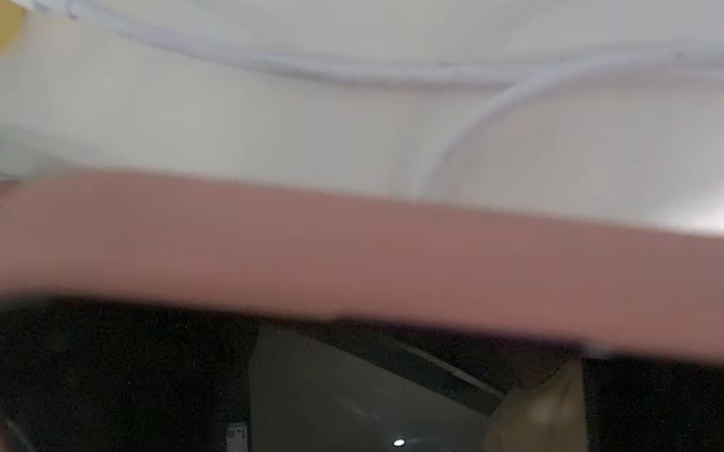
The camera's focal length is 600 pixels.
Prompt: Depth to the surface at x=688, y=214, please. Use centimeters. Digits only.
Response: 11.9

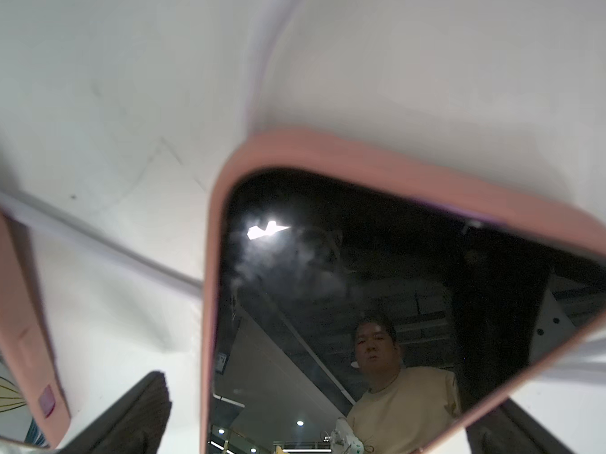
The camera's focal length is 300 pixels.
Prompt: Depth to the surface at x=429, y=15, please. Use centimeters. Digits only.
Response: 4.4

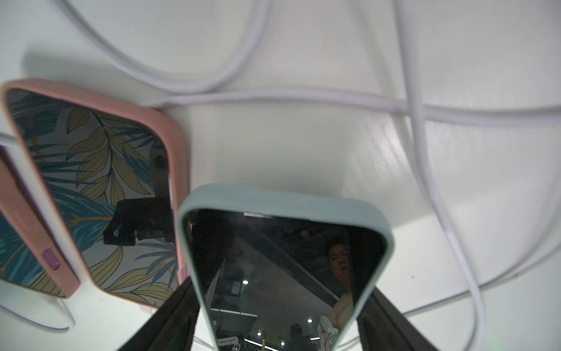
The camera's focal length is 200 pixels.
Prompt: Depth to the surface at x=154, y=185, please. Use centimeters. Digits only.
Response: 9.4

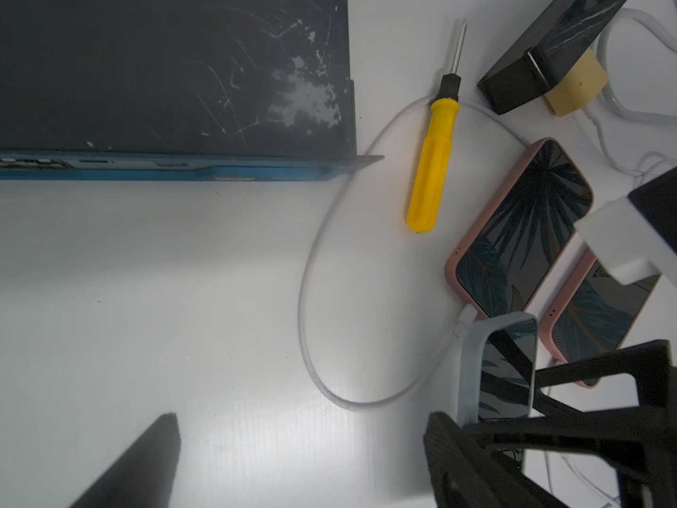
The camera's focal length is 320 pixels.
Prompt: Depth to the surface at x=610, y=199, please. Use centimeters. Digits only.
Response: 33.2

